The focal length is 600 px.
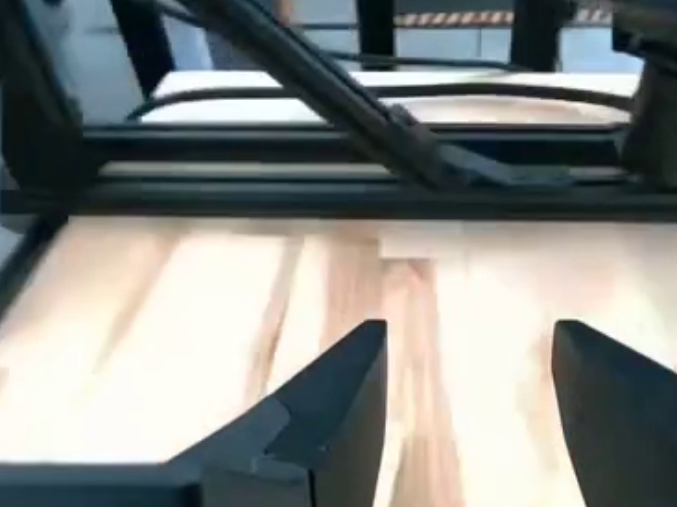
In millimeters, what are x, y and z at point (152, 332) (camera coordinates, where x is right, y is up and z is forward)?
(-98, -42, 336)

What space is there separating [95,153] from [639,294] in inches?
14.42

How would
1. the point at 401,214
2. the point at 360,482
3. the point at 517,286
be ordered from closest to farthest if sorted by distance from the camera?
1. the point at 360,482
2. the point at 517,286
3. the point at 401,214

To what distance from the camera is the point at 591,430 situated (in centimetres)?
8.3

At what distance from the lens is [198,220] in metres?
0.413

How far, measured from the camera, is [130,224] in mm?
417

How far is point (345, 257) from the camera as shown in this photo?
368 mm

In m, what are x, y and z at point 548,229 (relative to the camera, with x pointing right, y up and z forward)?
(0.134, 0.015, 0.369)

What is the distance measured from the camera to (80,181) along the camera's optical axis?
0.420 meters

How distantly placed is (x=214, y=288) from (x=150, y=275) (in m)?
0.043

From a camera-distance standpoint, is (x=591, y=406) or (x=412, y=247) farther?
(x=412, y=247)

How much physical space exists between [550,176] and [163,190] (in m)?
0.255

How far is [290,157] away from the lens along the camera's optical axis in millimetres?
420

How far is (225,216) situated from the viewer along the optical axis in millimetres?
412

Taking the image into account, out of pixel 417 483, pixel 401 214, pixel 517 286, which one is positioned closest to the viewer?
pixel 417 483

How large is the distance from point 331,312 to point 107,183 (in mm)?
194

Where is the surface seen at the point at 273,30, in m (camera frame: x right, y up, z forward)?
(-0.032, 0.114, 0.311)

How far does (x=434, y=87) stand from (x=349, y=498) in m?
0.450

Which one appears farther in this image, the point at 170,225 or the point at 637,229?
the point at 170,225

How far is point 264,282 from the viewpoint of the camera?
14.08 inches

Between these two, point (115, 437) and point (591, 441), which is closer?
point (591, 441)

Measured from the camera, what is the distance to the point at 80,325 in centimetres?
34.8

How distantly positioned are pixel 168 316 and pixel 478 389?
17.4cm
